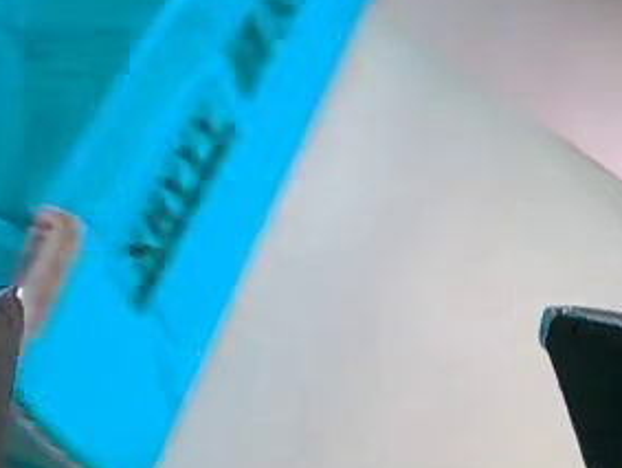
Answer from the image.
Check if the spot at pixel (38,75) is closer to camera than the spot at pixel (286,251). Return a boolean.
true

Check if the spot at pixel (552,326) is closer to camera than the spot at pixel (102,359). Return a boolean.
true

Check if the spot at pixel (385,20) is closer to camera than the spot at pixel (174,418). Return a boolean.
false

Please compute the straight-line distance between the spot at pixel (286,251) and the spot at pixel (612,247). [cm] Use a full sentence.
The straight-line distance between the spot at pixel (286,251) and the spot at pixel (612,247) is 7.6 cm.

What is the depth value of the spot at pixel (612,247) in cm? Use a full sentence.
From the viewpoint of this photo, the spot at pixel (612,247) is 20.9 cm away.

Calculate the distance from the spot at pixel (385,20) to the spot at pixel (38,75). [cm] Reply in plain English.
Straight-line distance, the spot at pixel (385,20) to the spot at pixel (38,75): 13.1 cm.

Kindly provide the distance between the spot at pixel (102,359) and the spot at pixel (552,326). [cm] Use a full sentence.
The direct distance between the spot at pixel (102,359) and the spot at pixel (552,326) works out to 8.0 cm.

